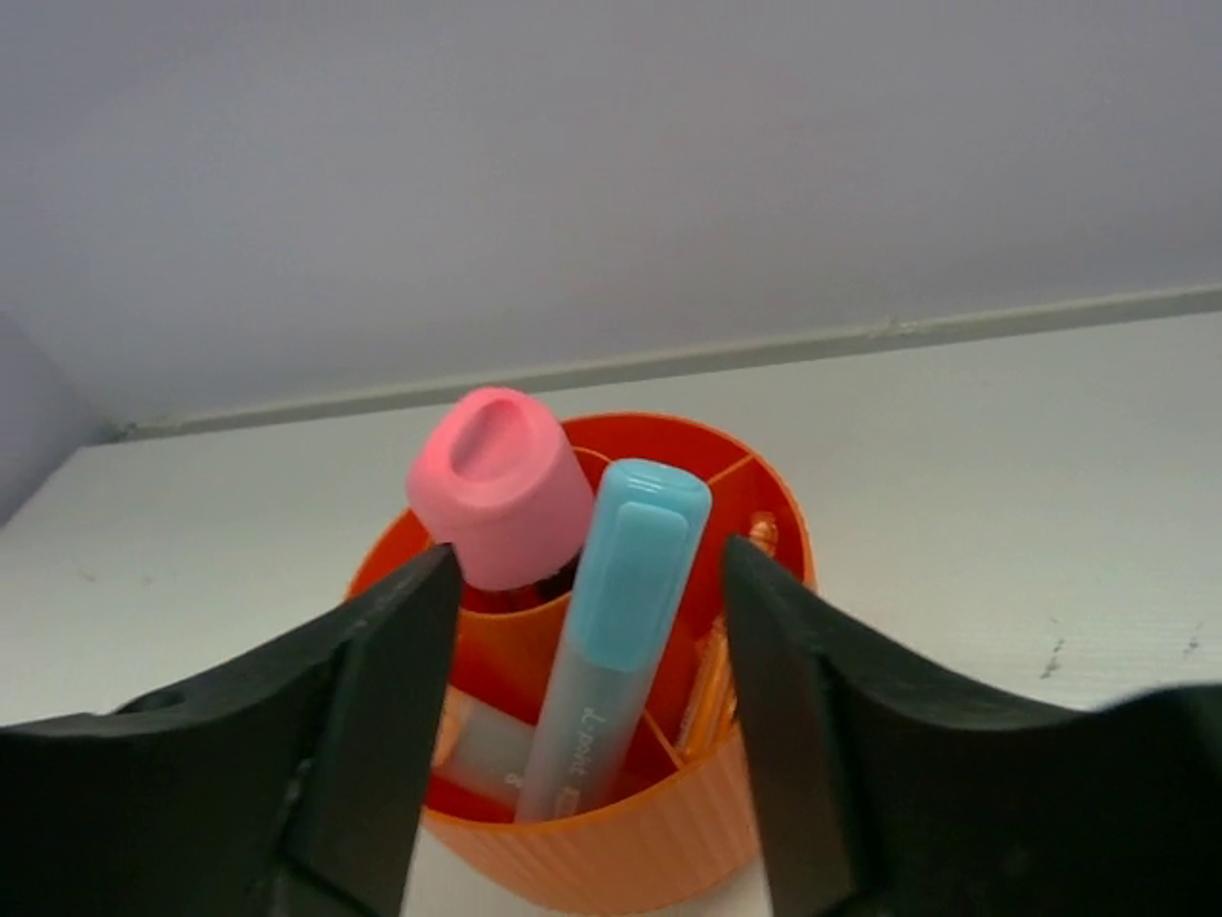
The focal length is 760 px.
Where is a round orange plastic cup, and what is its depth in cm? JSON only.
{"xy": [676, 831], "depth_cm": 19.1}
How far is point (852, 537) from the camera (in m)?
0.32
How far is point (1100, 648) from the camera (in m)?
0.26
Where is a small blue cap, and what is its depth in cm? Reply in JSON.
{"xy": [652, 507], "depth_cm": 15.2}
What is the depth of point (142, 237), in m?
0.49
